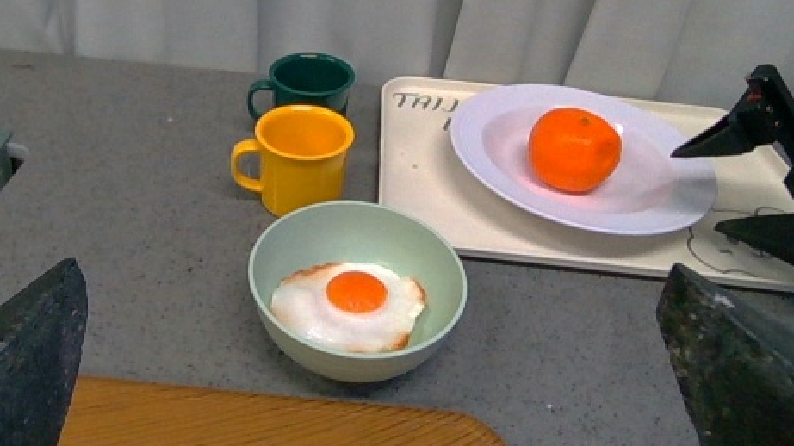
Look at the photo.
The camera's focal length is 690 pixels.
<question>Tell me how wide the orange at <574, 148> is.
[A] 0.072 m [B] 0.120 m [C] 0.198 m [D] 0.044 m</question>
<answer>A</answer>
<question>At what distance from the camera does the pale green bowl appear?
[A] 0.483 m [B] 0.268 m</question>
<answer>A</answer>
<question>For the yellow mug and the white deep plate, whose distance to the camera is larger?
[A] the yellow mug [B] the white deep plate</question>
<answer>B</answer>
